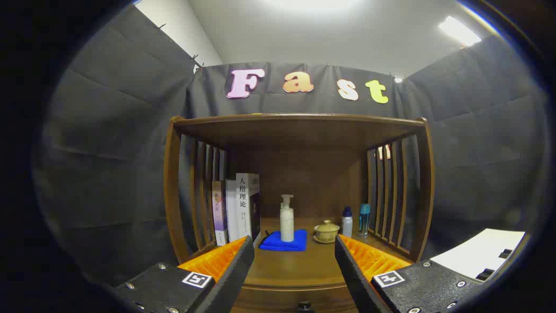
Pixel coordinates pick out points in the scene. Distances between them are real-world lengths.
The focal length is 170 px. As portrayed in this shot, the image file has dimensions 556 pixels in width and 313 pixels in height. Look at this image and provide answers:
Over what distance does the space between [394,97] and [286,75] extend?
34.29 inches

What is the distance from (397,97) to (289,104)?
904 millimetres

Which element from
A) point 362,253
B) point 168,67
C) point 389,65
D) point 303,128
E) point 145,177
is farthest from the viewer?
point 389,65

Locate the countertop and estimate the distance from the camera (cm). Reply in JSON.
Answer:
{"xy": [293, 264], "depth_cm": 36.1}

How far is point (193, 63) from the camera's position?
1142 millimetres

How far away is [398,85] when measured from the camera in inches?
45.09

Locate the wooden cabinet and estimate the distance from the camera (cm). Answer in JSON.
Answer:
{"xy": [299, 222], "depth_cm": 60.8}

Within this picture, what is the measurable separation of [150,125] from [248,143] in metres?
0.73

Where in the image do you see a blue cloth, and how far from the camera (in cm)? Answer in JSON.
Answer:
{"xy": [283, 246], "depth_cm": 45.4}

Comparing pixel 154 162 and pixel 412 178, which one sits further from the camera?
pixel 412 178

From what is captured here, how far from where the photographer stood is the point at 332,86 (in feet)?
3.59

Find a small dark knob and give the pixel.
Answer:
[304, 306]

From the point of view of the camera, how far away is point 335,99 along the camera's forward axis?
1076mm

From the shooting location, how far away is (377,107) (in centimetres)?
107.0

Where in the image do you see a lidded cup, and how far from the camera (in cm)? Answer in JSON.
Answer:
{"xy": [326, 230], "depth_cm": 48.1}

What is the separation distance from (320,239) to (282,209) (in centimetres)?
16.9

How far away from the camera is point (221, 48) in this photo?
1.79m

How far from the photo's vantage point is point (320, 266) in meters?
0.34

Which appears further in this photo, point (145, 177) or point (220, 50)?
point (220, 50)

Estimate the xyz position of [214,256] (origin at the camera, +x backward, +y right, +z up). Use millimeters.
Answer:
(-99, -48, -81)

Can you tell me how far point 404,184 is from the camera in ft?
1.15

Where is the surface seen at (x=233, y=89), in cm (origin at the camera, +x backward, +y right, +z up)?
(-110.1, -31.6, 52.8)
